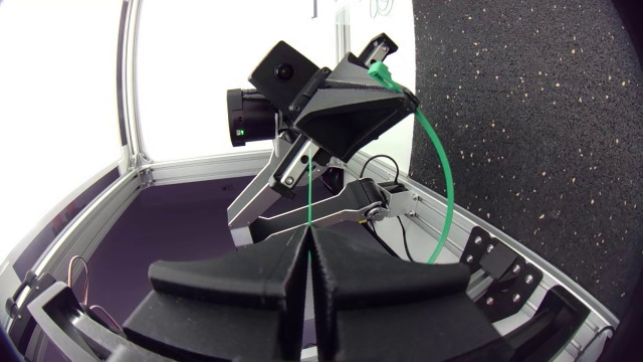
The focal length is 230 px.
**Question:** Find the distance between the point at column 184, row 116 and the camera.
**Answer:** 655 millimetres.

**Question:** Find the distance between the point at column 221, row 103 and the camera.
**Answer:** 683 millimetres.

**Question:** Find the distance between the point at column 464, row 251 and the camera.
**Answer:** 312 millimetres.

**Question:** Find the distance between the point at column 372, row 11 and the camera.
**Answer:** 530 millimetres.

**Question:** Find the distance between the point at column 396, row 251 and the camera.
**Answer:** 583 millimetres.

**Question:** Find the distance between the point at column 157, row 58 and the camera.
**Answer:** 562 millimetres.

